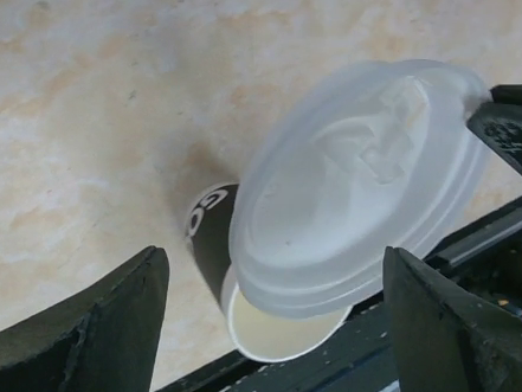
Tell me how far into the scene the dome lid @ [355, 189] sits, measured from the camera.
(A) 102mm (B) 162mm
B
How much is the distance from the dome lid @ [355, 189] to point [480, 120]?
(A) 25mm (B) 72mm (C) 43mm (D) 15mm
C
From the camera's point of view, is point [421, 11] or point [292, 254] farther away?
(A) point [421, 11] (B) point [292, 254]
A
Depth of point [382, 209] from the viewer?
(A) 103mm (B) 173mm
B
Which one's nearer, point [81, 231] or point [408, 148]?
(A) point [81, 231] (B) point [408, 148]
B
